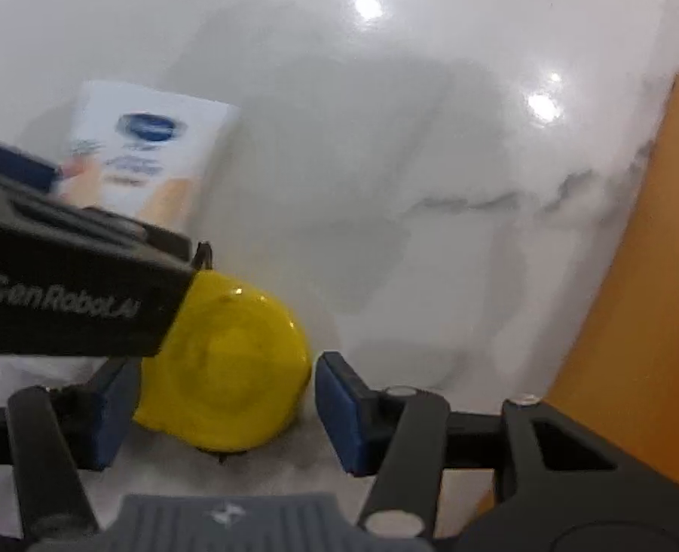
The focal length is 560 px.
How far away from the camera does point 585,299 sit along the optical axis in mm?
203

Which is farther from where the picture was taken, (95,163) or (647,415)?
(95,163)

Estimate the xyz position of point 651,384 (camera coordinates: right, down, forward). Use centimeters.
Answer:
(8.6, 3.0, 13.5)

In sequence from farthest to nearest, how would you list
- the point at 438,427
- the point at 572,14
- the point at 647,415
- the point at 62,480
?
1. the point at 572,14
2. the point at 647,415
3. the point at 438,427
4. the point at 62,480

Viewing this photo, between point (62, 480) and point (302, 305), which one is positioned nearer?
point (62, 480)

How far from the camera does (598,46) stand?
0.756 feet

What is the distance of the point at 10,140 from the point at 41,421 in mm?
165

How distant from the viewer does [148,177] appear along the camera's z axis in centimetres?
17.8

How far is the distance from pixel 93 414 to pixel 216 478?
0.092m

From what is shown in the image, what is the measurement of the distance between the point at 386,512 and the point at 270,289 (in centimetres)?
13.3

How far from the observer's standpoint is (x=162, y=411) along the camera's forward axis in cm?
15.8

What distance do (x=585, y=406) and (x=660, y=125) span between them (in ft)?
0.467

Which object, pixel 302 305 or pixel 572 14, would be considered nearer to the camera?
pixel 302 305

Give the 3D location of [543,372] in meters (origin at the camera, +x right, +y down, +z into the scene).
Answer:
(0.075, 0.035, 0.195)

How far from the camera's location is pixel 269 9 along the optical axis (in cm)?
21.9

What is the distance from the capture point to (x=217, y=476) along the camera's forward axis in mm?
177

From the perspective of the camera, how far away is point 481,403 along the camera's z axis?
0.190 metres

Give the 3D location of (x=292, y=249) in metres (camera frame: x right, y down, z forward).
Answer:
(-0.016, -0.009, 0.197)

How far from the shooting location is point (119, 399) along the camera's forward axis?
0.111 metres

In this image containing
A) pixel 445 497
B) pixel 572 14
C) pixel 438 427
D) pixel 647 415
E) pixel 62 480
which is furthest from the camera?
pixel 572 14

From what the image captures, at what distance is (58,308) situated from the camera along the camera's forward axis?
0.267 ft

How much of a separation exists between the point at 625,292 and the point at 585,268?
0.026 metres

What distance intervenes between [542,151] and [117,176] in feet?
0.531
